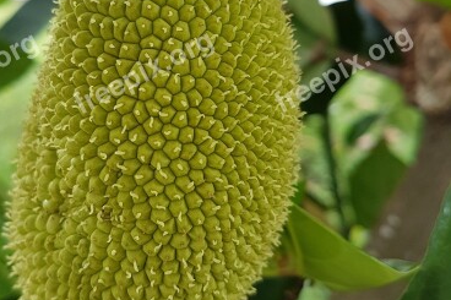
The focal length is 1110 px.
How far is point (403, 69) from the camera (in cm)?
78.2
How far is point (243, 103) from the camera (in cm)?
53.5
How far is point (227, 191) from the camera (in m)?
0.534
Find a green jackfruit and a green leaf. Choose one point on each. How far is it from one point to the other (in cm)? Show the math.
Green jackfruit: pixel (155, 152), depth ≈ 53.1 cm
Green leaf: pixel (332, 257), depth ≈ 56.9 cm
Difference in the image plane ≈ 10.6 cm
Depth difference = 56.9 - 53.1 = 3.8 cm
Distance = √(difference in the image plane² + depth difference²) = √(10.6² + 3.8²) = 11.3 cm
